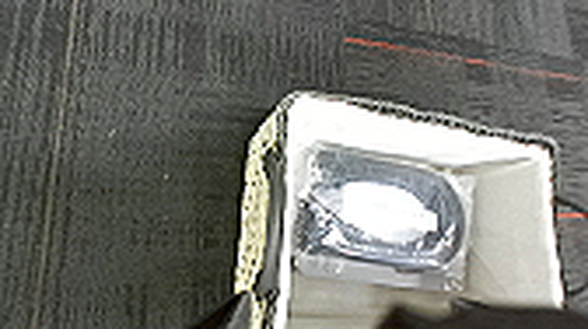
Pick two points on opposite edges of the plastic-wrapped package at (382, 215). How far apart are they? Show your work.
Physical size ≈ 17.9 cm
Endpoints: (374, 282), (389, 157)
Apparent size = √((389 - 374)² + (282 - 157)²) = 126 px
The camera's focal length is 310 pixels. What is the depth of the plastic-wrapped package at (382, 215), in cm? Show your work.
Distance from the camera = focal length × physical size / apparent size = 310 × 17.9 / 126 = 44.0 cm
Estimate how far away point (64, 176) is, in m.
0.401
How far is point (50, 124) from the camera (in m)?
0.407
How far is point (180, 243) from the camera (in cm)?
42.8
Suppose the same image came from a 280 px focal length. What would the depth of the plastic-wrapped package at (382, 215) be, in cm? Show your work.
Distance from the camera = focal length × physical size / apparent size = 280 × 17.9 / 126 = 39.8 cm
